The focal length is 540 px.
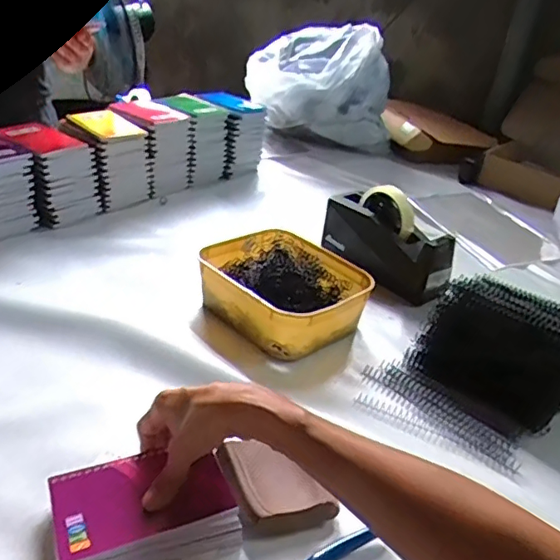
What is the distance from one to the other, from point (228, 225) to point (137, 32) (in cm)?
120.4

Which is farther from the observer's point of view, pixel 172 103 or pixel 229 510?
pixel 172 103

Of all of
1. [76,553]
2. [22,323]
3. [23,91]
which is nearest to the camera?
[76,553]

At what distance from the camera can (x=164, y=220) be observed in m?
0.976

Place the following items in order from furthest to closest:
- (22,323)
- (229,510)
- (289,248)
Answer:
(289,248) > (22,323) > (229,510)

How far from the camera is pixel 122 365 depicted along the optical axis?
58.4cm

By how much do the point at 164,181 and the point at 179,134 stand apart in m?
0.090

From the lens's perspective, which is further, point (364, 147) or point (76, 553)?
point (364, 147)

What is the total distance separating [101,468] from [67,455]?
4.9 centimetres

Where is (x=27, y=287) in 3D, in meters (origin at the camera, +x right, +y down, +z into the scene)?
(-0.320, 0.010, 0.691)

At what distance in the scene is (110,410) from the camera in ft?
1.721

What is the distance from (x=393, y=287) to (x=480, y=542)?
0.505m

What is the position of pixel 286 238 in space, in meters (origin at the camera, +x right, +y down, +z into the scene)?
(0.009, -0.058, 0.773)

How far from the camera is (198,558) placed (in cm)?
40.4

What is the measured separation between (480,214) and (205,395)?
827mm

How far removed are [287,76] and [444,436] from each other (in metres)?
1.002

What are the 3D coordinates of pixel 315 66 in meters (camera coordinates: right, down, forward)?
(0.082, -0.492, 1.258)

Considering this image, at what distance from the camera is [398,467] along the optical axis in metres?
0.346

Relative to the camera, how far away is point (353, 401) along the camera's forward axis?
571 millimetres

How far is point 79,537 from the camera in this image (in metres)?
0.388

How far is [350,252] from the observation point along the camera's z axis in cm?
84.5

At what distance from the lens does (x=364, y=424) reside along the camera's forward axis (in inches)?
21.54

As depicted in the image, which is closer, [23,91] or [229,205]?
[229,205]
